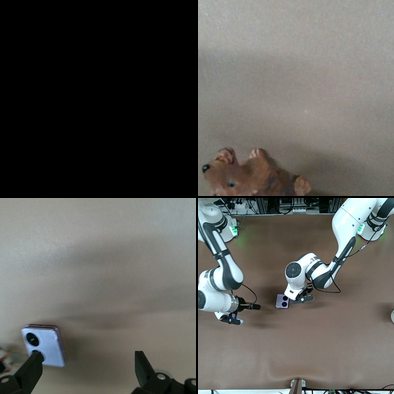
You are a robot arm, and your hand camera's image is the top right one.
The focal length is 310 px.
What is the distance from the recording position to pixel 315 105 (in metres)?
0.17

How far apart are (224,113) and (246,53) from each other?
1.42 inches

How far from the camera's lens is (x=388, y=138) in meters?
0.16

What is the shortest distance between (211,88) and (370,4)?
0.10 meters

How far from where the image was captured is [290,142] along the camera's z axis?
0.17 meters

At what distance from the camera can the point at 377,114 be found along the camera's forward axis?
6.45 inches

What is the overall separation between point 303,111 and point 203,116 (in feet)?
0.19

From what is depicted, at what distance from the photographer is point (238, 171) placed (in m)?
0.12

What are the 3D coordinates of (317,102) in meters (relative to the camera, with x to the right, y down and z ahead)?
(0.011, 0.003, 0.167)

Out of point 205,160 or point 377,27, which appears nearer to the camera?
point 377,27

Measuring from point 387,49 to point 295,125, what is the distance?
0.206 ft

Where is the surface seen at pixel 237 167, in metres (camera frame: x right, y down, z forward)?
(-0.023, 0.028, 0.119)

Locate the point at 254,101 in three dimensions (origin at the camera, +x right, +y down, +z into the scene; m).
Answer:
(-0.023, 0.002, 0.172)

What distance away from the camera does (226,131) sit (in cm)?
17.6

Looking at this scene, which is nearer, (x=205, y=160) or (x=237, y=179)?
(x=237, y=179)

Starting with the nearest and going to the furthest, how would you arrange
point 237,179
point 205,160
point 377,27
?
point 237,179 → point 377,27 → point 205,160

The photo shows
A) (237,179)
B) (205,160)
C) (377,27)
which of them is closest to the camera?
(237,179)

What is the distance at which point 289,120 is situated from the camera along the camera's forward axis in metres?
0.17

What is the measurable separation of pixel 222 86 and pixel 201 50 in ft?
0.07

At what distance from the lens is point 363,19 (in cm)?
16.0

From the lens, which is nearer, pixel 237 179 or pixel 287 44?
pixel 237 179

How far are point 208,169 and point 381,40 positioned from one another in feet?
0.35

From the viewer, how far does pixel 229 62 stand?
0.17 meters
